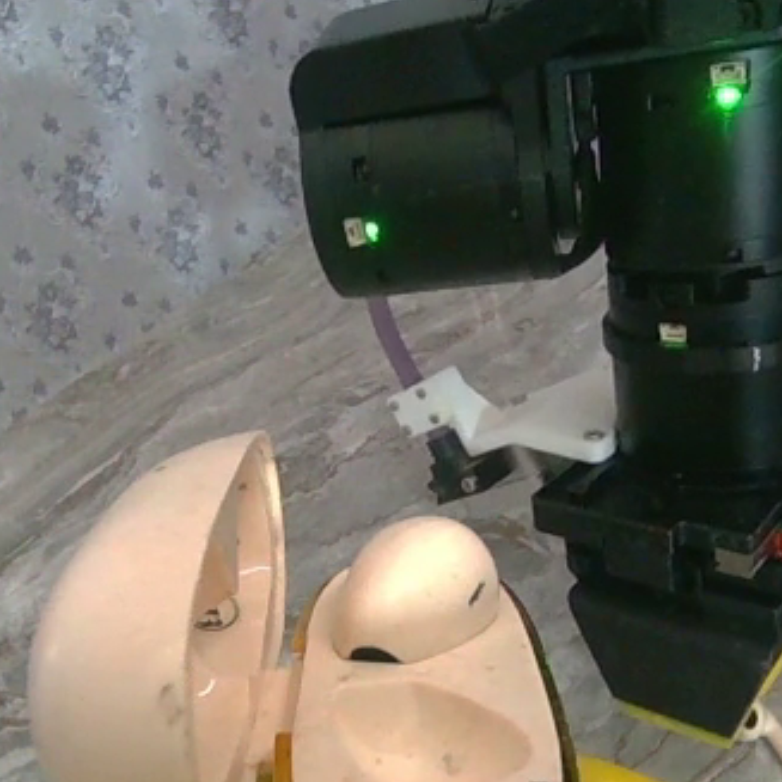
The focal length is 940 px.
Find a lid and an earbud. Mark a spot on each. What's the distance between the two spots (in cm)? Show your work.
Lid: pixel (151, 682), depth ≈ 5.8 cm
Earbud: pixel (424, 582), depth ≈ 8.4 cm
Gap in the image plane ≈ 1.8 cm
Depth gap = 8.4 − 5.8 = 2.6 cm
Straight-line distance = √(gap in the image plane² + depth gap²) = √(1.8² + 2.6²) = 3.2 cm
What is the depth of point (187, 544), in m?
0.072
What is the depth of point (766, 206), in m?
0.211
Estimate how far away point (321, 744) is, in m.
0.071
